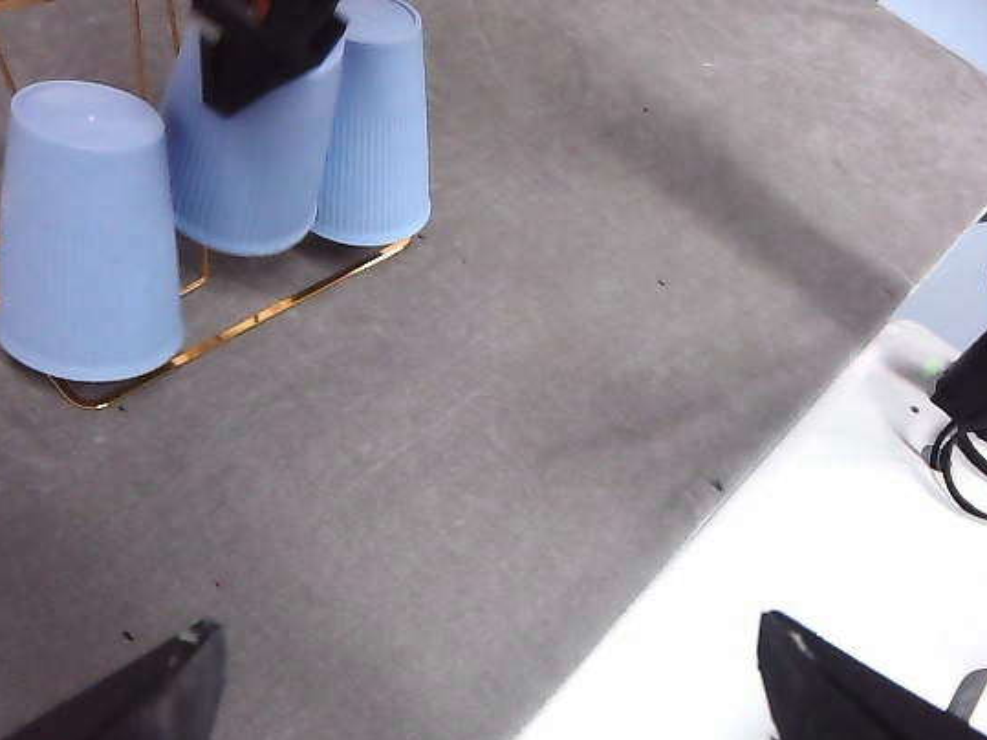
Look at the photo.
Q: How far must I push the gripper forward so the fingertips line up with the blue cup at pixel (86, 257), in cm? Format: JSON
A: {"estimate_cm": 24.0}
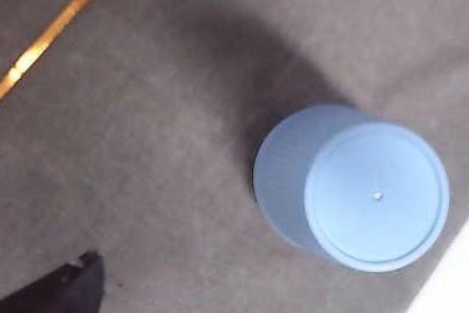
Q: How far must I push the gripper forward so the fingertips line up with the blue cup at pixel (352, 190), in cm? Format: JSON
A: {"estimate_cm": 8.6}
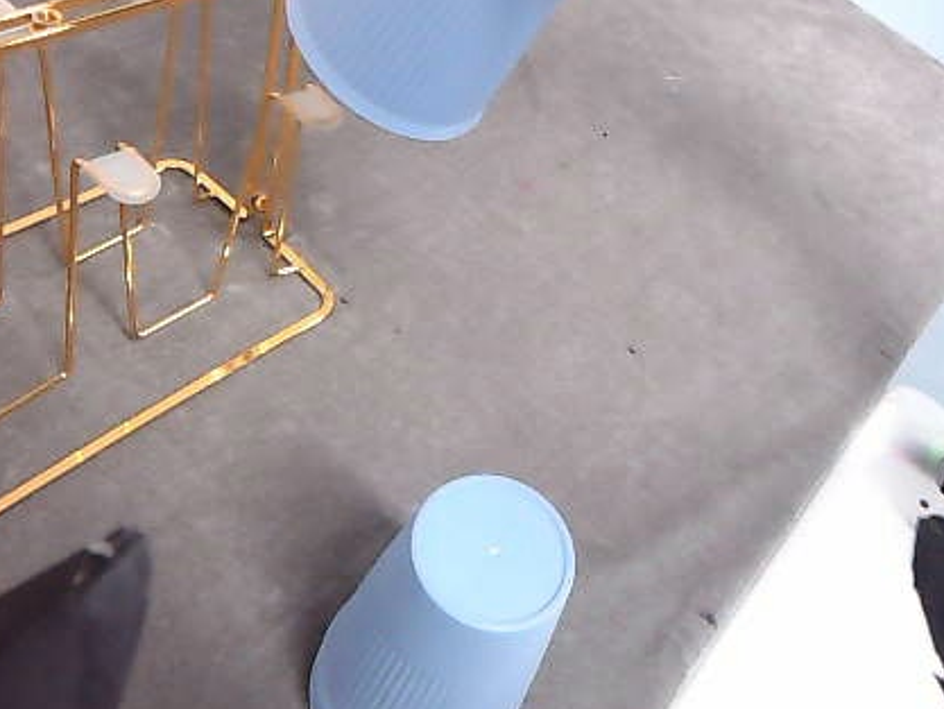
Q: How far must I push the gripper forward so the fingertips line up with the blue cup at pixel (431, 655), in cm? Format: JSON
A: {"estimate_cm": 17.3}
